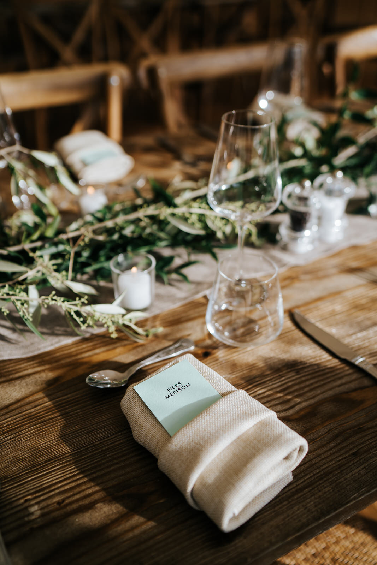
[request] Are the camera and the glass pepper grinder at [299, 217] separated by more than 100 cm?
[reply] no
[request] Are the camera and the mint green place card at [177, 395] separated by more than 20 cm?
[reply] yes
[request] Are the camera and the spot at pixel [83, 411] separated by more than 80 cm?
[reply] no
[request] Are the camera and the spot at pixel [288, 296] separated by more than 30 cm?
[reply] yes
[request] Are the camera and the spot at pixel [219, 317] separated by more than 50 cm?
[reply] yes
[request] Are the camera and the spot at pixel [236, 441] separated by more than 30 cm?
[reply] yes
